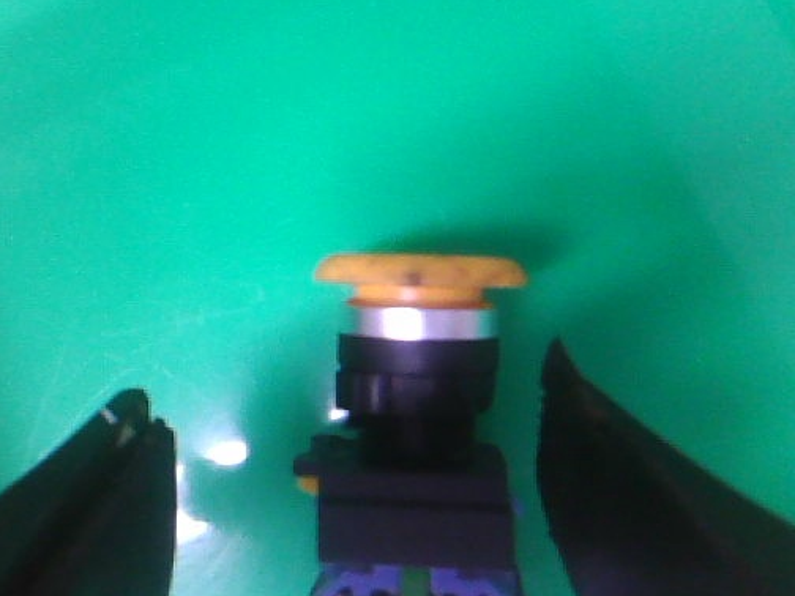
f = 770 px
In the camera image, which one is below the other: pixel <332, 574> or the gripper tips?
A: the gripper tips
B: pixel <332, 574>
B
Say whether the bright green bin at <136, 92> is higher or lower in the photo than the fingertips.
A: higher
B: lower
A
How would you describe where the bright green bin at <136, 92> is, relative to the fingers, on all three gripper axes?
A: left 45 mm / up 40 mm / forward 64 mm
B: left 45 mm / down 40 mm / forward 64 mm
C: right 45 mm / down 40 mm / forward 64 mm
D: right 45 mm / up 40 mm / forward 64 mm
A
